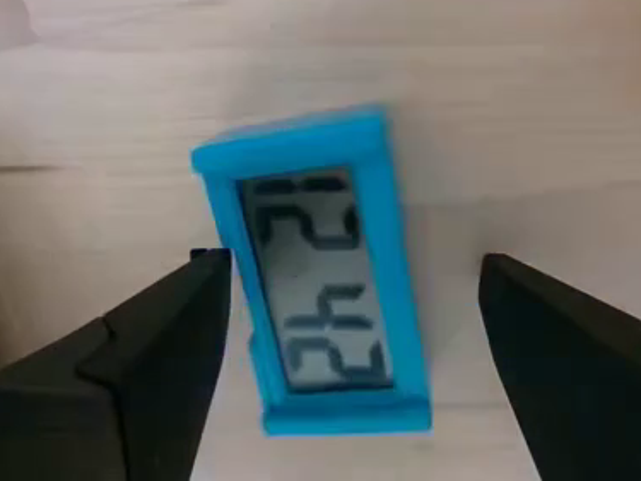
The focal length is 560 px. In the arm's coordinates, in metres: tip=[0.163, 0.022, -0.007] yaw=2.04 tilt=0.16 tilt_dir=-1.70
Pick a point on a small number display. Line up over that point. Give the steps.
Small number display: pixel (323, 295)
Where the gripper would land: (354, 272)
Offset right in the picture: about -0.006 m
Offset up in the picture: about -0.006 m
Picture right, in the arm's axes = (cos(yaw), sin(yaw)) = (cos(2.04), sin(2.04)) = (-0.452, 0.892)
Picture up, in the arm's axes = (-sin(yaw), cos(yaw)) = (-0.892, -0.452)
Move = offset right * picture right + offset up * picture up = -0.006 * (-0.452, 0.892) + (-0.006) * (-0.892, -0.452) = (0.008, -0.003) m
Goal = tip + move = (0.163, 0.022) + (0.008, -0.003) = (0.171, 0.019) m
Distance to move = sqrt(0.008^2 + (-0.003)^2) = 0.009 m
Lined up to begin with (within 0.02 m)? 0.009 < 0.02, so yes
